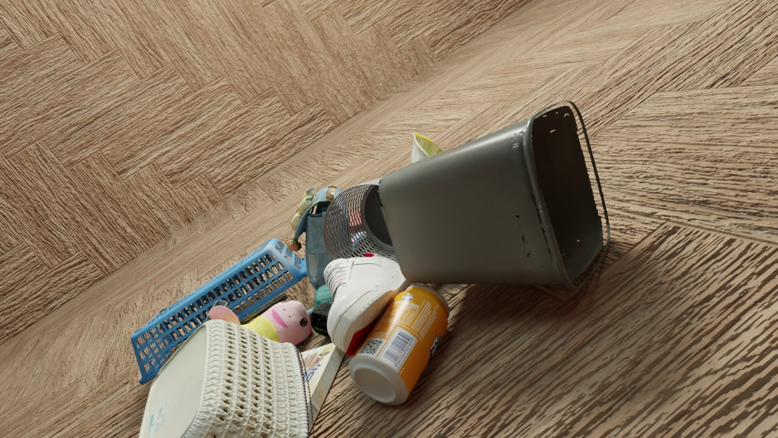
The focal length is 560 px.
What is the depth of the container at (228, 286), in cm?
113.5
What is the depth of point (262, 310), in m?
1.12
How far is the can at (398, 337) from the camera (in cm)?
68.8
